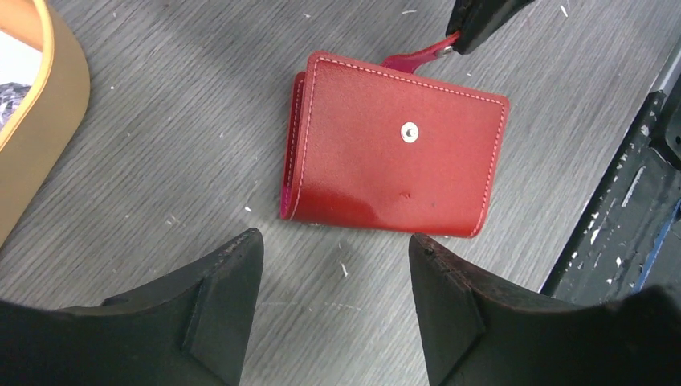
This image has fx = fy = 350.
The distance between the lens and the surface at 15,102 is 13cm.
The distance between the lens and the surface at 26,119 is 10cm.
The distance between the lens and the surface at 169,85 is 16cm.
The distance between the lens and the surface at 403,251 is 19cm.
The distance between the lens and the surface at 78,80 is 13cm.
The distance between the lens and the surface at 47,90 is 11cm.
